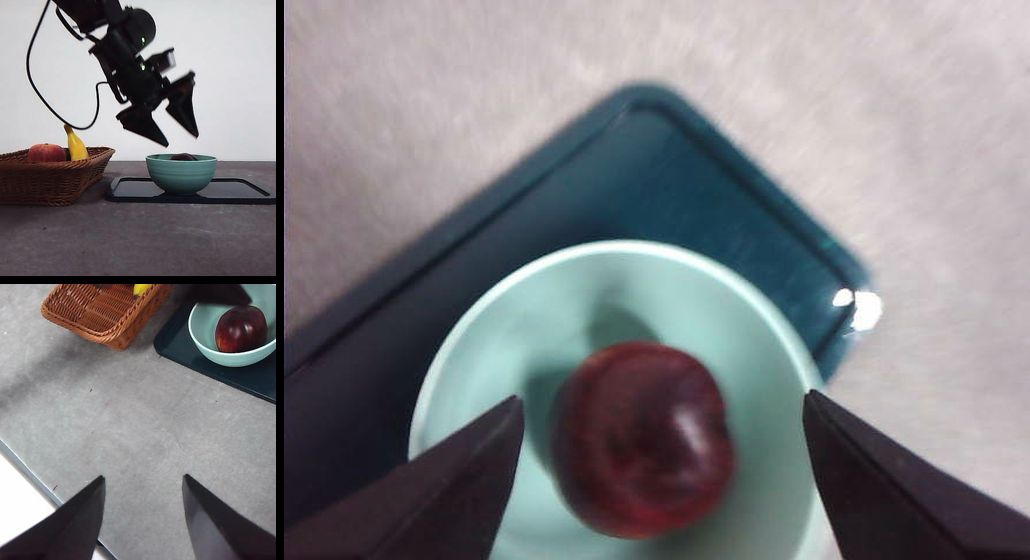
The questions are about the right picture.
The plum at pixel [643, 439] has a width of 56 mm.
